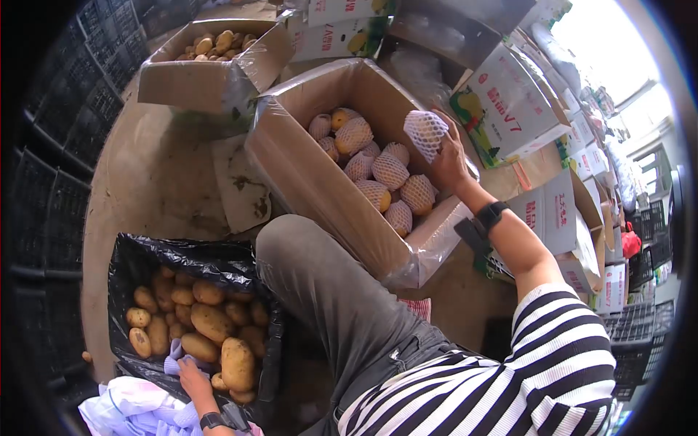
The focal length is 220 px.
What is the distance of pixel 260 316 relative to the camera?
516 millimetres

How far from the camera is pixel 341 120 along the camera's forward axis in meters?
0.598

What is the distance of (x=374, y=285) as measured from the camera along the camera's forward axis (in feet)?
1.279

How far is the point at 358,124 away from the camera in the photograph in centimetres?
56.0

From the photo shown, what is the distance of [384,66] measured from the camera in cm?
96.1

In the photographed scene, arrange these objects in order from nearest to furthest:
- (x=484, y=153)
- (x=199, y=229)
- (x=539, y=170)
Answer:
(x=199, y=229)
(x=484, y=153)
(x=539, y=170)

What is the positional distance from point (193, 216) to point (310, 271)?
23.21 inches

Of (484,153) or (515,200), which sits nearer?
(515,200)

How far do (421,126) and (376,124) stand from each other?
0.707 m

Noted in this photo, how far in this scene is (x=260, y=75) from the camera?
513 mm

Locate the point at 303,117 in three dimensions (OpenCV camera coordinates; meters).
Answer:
(-0.120, -0.298, 0.570)

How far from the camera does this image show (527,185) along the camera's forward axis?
0.990 metres

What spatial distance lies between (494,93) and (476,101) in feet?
0.421

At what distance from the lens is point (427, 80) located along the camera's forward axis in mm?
948

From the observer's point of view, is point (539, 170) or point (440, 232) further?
point (539, 170)

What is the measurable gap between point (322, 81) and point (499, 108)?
0.781 m

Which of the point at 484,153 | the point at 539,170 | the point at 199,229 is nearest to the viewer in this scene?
the point at 199,229

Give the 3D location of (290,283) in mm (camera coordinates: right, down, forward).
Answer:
(-87, 94, 336)

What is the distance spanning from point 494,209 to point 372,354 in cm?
32.8

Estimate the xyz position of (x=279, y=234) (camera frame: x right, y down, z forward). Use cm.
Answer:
(-10.0, 1.6, 33.1)

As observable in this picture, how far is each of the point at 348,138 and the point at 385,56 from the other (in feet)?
2.634

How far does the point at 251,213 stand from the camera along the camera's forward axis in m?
0.687
